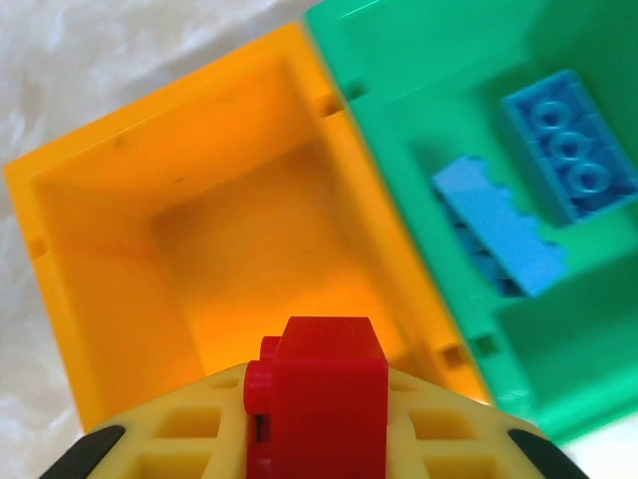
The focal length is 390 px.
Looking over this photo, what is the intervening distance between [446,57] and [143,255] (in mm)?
176

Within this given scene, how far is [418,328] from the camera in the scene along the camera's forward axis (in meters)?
0.12

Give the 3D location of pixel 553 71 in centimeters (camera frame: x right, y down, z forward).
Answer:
(11.8, -8.4, 18.9)

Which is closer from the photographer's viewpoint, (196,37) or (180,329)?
(180,329)

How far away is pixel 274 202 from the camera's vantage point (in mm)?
207

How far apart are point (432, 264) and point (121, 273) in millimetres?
126

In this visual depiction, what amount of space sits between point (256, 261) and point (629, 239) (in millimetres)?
180

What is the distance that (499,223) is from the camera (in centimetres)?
16.0

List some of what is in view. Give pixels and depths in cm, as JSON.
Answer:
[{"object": "green bin", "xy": [399, 60], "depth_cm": 17.7}, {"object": "held red brick", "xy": [319, 399], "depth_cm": 6.0}]

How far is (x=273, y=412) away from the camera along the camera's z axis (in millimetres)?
61

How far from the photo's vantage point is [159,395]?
0.15m

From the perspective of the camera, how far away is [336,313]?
0.20 m

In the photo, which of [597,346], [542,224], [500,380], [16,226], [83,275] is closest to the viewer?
[500,380]

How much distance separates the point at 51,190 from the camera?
145 millimetres

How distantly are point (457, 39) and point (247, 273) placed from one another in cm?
15.3

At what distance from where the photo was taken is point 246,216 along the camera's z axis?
208mm

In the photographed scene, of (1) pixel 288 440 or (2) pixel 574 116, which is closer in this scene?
(1) pixel 288 440

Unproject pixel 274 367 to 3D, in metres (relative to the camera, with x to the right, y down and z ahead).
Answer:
(-0.006, 0.019, 0.061)
